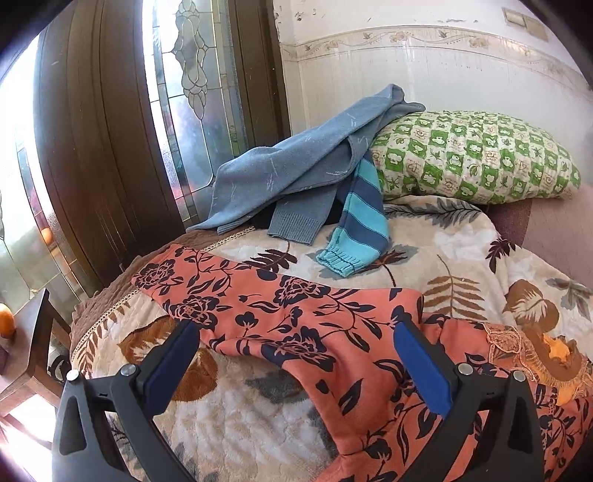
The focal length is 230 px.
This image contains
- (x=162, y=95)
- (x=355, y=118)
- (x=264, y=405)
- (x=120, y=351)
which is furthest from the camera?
(x=162, y=95)

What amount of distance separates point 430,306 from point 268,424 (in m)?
0.224

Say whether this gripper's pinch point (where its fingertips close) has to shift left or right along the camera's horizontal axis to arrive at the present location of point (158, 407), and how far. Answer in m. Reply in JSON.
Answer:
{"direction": "left", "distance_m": 0.050}

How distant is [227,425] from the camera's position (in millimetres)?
152

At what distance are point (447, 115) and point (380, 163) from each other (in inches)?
9.59

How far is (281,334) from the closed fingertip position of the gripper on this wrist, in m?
0.106

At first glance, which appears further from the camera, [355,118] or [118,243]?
[118,243]

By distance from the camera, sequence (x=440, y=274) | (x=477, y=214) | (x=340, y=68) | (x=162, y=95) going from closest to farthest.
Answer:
(x=440, y=274) → (x=477, y=214) → (x=162, y=95) → (x=340, y=68)

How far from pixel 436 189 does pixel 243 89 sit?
79.8cm

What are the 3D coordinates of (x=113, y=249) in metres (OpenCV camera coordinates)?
(-0.605, -0.018, 0.581)

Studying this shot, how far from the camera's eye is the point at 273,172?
0.372 metres

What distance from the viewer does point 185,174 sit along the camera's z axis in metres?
0.708

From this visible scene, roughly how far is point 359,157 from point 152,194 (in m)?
0.648

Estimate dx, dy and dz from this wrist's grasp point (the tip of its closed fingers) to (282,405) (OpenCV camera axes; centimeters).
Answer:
(-1.1, 9.7, 3.8)

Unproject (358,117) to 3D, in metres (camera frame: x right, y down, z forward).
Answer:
(0.122, -0.266, 0.370)

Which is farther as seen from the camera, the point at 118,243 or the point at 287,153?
the point at 118,243

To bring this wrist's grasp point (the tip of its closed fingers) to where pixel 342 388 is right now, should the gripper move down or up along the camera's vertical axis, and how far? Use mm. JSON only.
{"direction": "down", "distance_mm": 60}

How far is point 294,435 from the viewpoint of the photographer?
0.140 m

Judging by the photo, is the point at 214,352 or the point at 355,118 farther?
the point at 355,118

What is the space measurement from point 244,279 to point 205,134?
670 mm

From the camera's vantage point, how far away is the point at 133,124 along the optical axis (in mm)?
483

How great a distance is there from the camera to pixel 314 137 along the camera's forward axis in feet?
1.199

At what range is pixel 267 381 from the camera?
191mm

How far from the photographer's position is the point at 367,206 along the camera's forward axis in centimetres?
37.0

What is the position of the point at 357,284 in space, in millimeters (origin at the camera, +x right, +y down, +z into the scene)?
(79, 38, 283)

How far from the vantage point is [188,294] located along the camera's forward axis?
0.282 metres

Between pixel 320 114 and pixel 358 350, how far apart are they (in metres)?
1.025
